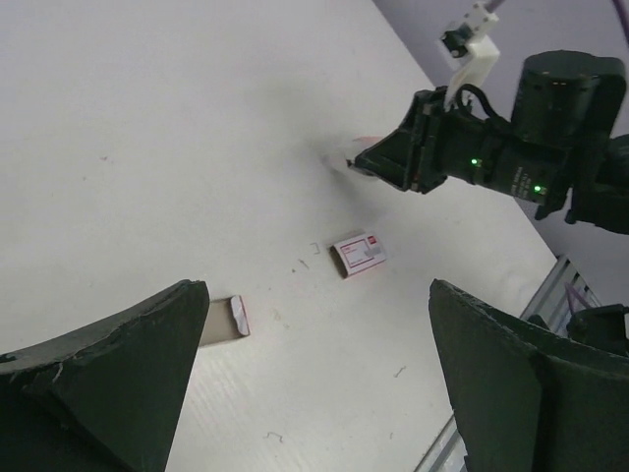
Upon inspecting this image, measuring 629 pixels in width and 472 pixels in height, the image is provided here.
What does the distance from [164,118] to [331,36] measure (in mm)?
356

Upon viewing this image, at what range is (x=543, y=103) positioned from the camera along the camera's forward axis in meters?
0.28

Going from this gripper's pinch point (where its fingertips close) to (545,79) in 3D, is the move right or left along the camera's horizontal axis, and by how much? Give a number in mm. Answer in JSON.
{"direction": "right", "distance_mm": 164}

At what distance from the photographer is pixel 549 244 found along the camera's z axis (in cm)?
74.2

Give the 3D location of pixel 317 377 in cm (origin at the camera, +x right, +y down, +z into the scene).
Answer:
(0.3, 13.2, 36.9)

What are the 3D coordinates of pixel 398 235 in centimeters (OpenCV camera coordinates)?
(11.0, -0.6, 50.9)

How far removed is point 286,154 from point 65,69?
237 mm

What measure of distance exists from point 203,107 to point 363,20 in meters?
0.43

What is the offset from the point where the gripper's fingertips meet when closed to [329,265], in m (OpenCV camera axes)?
(0.016, 0.010, 0.282)

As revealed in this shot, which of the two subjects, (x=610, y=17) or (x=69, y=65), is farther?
(x=610, y=17)

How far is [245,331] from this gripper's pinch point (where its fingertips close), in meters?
0.21

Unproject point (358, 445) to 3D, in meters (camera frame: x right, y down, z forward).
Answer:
(0.041, 0.194, 0.361)

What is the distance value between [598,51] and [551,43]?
6.7cm

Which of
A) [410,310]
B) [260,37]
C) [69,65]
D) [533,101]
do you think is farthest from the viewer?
[260,37]

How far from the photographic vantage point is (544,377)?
0.237ft

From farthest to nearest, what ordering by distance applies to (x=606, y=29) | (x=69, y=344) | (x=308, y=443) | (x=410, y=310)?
1. (x=606, y=29)
2. (x=410, y=310)
3. (x=308, y=443)
4. (x=69, y=344)

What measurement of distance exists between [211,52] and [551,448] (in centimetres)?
51.6

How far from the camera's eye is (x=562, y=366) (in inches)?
2.68

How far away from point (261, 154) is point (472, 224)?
35.6 centimetres

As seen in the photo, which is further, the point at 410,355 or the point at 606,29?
the point at 606,29

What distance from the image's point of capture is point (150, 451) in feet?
0.34

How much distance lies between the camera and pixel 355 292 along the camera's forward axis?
434 millimetres

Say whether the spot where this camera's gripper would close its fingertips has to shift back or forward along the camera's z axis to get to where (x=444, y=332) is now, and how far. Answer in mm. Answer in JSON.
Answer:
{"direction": "back", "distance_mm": 19}

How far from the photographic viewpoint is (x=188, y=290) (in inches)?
5.15

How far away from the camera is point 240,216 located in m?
0.40

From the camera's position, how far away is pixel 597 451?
6.2 centimetres

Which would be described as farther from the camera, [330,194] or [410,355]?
[330,194]
